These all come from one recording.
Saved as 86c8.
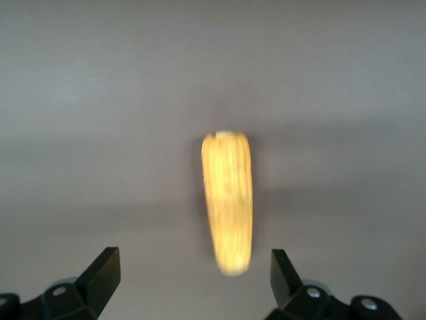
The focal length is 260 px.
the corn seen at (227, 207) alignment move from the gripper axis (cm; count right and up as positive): [+2.5, +0.2]
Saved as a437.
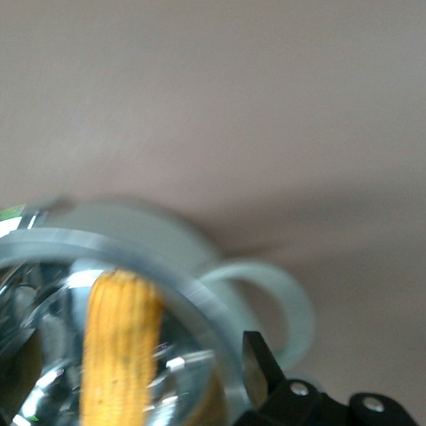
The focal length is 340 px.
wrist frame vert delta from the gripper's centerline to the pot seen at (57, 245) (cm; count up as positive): +3.8
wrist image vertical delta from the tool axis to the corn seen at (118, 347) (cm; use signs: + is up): -2.2
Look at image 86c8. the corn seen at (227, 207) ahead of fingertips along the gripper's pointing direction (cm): 9.8
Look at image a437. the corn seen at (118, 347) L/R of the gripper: left
